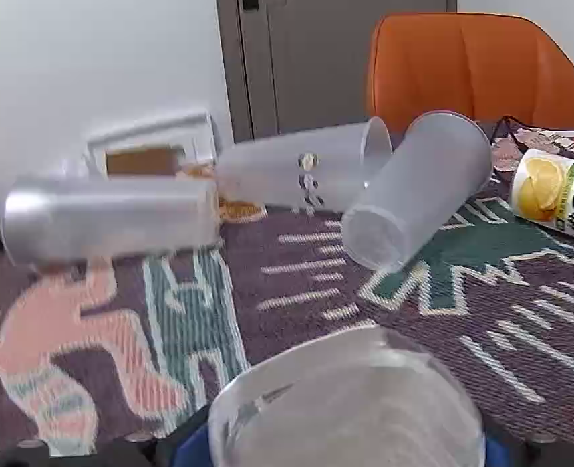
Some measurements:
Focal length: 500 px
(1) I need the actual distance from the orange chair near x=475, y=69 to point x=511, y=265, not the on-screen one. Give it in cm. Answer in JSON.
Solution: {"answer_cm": 64.9}
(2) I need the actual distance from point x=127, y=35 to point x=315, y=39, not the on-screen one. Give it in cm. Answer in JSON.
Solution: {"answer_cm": 63.7}
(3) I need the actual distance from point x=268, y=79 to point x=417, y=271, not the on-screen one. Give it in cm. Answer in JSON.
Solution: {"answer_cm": 145.3}
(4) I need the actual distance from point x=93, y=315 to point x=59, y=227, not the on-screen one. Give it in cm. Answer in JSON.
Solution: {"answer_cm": 9.4}
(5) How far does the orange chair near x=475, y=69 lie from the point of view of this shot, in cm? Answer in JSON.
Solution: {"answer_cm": 84.7}
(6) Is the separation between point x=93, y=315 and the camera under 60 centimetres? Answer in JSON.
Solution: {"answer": true}
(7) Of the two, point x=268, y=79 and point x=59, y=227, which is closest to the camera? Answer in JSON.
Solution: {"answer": "point x=59, y=227"}
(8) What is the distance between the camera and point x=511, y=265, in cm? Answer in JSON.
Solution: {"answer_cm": 32.2}
